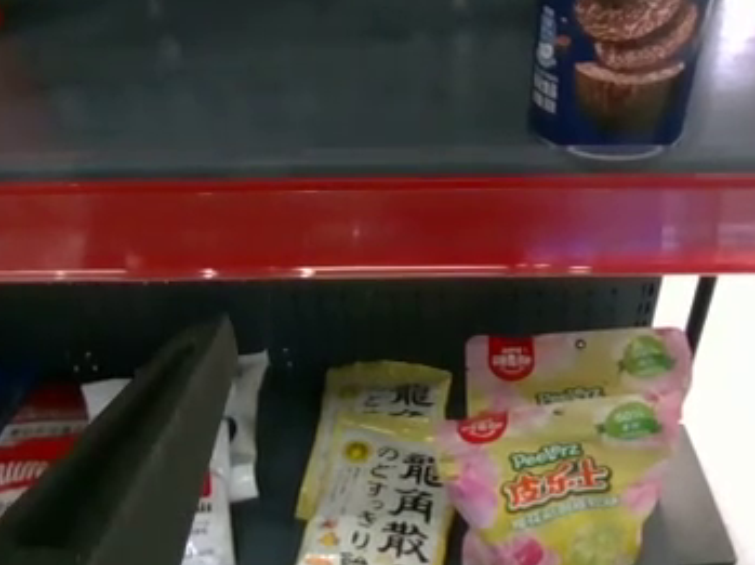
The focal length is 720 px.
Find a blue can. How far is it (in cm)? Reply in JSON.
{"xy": [630, 61], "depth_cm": 25.2}
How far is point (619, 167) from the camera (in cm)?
27.6
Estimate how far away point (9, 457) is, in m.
0.671
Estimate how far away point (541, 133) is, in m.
0.289
